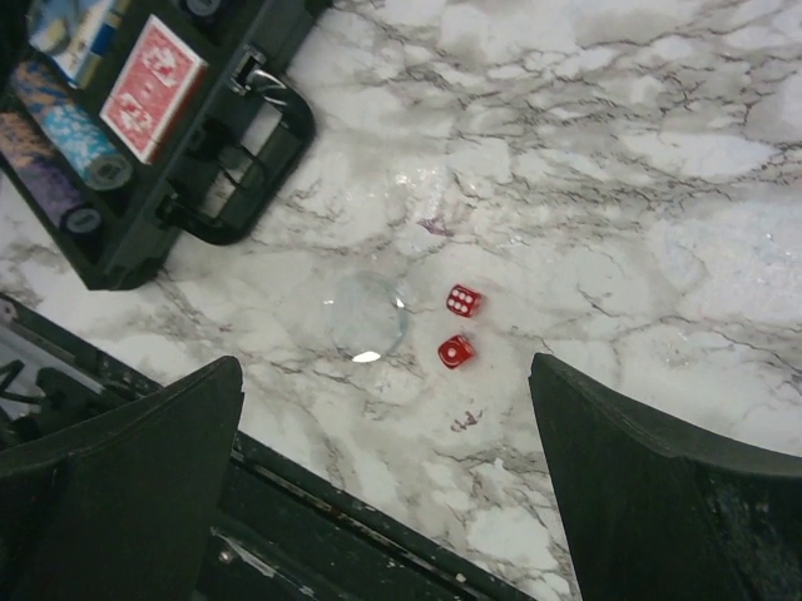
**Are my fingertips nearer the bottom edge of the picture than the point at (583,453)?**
No.

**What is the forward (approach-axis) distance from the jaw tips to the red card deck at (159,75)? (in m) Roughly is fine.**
0.28 m.

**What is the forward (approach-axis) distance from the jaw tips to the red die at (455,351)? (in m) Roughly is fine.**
0.10 m.

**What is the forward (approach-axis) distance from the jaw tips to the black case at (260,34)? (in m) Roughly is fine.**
0.29 m.

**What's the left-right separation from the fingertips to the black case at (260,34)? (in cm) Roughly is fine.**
Around 9 cm to the left.

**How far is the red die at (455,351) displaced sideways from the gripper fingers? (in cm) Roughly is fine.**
4 cm to the right or so.

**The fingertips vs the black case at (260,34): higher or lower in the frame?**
The fingertips are lower in the frame.

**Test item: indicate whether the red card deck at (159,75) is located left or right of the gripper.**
I'm going with left.

